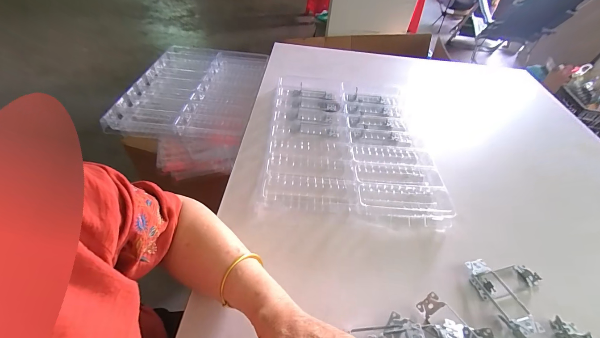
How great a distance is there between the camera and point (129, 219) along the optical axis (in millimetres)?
273

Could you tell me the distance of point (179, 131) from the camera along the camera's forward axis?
63.4 cm

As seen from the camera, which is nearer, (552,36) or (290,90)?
(290,90)

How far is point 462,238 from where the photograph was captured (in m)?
0.450

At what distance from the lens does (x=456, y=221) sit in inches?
18.53

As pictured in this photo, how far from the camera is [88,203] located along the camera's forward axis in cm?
23.9

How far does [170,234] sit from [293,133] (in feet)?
1.156

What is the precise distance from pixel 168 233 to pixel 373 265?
11.88 inches

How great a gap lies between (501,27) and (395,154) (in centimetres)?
214.1

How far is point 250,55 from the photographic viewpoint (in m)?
0.901

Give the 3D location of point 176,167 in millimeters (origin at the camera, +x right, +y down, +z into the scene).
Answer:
(-353, -4, 751)

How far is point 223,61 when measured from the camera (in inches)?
34.55

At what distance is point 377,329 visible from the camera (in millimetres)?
336

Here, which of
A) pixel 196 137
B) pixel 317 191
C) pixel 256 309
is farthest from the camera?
pixel 196 137

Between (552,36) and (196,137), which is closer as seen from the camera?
(196,137)

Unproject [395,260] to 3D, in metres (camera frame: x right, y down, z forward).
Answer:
(0.152, 0.147, 0.422)

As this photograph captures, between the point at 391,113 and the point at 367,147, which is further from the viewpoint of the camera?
the point at 391,113

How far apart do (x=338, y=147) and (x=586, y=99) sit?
83.55 inches

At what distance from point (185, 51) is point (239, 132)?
469mm

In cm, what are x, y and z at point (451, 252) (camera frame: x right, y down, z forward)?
(24.7, 13.6, 43.0)

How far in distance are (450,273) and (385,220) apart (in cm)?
12.2

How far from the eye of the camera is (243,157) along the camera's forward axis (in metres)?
0.536

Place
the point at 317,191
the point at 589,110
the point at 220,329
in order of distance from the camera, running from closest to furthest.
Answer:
the point at 220,329 < the point at 317,191 < the point at 589,110
